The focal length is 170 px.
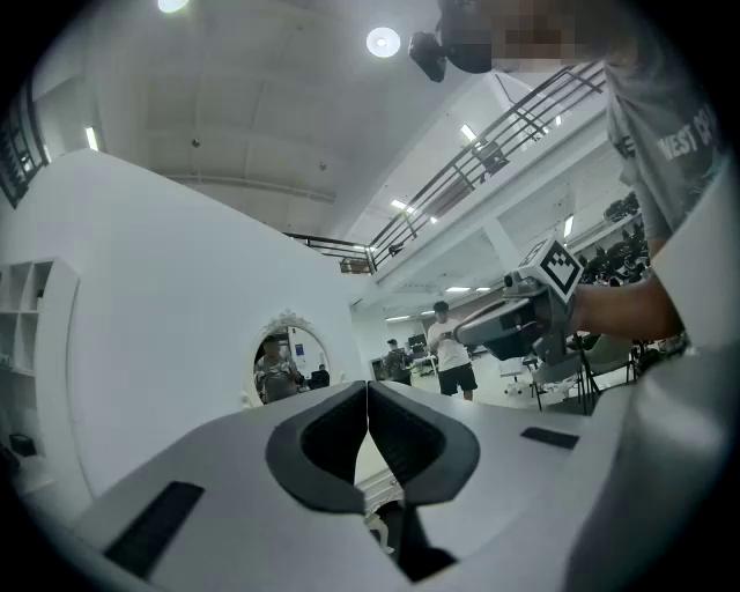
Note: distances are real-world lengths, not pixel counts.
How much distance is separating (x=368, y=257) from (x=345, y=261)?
54.0 centimetres

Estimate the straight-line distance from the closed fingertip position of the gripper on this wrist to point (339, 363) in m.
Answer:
1.029

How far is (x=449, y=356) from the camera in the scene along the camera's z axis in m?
1.995

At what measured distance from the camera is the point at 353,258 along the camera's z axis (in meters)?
3.638

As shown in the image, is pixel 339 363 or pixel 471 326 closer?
pixel 471 326

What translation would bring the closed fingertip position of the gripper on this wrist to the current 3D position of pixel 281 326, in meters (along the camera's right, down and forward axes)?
(-0.509, 0.123, 0.827)

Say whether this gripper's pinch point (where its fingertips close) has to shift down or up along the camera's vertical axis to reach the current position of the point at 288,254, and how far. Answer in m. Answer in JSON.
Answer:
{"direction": "up", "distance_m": 0.351}

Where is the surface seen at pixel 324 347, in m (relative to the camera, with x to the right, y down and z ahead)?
(-0.279, 0.324, 1.058)

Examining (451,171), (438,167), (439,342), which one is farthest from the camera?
(438,167)

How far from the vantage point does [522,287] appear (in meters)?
0.200

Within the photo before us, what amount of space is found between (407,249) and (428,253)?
41.0 cm

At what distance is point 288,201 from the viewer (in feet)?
14.295

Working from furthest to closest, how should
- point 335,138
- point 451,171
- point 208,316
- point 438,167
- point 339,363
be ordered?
point 438,167
point 335,138
point 451,171
point 339,363
point 208,316

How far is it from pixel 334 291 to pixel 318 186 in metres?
4.266

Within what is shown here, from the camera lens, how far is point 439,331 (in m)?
2.127

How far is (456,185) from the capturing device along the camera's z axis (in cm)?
223.2

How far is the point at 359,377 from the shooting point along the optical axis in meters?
1.089

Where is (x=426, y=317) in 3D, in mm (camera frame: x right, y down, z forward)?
(1762, 654, 5179)

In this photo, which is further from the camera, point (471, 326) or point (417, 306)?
point (417, 306)

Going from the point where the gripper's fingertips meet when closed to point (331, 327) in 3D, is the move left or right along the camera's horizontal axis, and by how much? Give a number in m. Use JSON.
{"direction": "left", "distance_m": 0.256}

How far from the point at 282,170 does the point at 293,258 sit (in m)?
4.024

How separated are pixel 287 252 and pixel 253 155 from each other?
13.366ft

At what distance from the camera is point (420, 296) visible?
450.0 cm

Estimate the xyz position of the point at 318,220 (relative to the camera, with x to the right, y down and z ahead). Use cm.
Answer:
(-160.6, -244.2, 522.4)

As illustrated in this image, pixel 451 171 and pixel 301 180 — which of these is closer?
pixel 451 171

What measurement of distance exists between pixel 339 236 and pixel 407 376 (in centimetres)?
462.8

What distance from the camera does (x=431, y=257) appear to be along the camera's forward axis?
2.650 m
